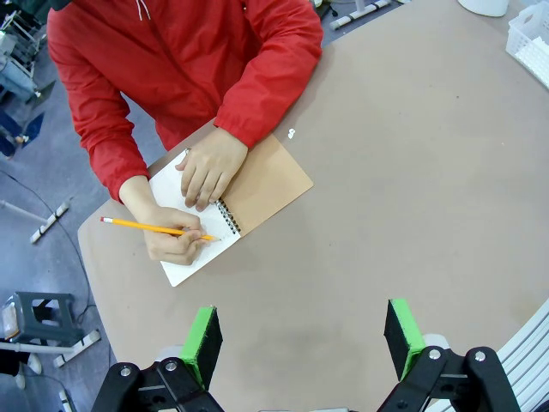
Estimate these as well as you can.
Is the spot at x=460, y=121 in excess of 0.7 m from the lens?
No.
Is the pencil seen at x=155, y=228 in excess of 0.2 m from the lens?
Yes.
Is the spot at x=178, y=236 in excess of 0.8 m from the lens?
No.
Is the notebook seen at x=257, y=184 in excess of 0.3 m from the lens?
Yes.
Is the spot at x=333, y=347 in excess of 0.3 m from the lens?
Yes.
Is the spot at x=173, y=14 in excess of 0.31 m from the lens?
Yes.
